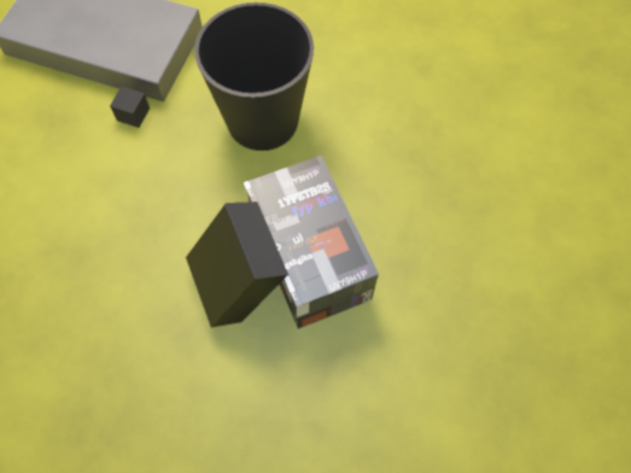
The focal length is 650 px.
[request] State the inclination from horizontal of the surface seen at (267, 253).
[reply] 33 deg.
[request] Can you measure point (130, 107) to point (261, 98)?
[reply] 14 cm.
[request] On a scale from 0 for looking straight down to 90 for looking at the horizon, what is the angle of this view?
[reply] 24 deg.
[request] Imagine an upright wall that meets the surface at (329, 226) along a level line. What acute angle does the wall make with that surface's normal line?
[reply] 0 deg.
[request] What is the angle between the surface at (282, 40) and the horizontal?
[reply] 82 deg.
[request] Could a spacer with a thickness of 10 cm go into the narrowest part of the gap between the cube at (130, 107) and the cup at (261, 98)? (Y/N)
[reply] N.
